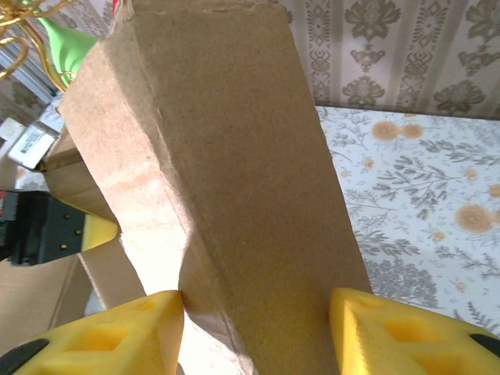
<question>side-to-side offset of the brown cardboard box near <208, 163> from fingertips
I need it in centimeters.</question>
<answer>left 1.2 centimeters</answer>
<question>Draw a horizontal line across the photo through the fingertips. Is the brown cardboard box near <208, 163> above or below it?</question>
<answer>above</answer>
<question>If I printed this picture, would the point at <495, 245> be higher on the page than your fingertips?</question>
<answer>yes</answer>
